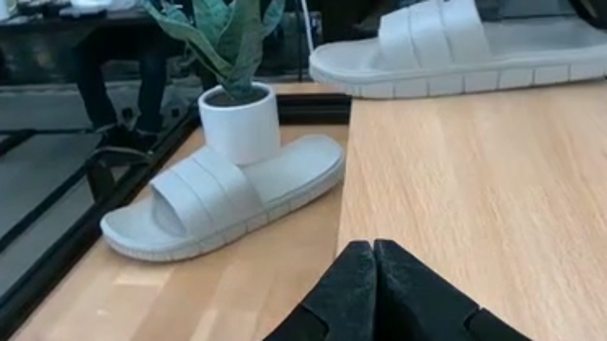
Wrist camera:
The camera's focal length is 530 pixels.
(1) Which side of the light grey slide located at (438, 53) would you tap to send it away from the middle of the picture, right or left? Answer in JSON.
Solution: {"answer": "left"}
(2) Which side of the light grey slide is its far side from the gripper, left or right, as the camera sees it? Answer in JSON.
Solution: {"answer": "right"}
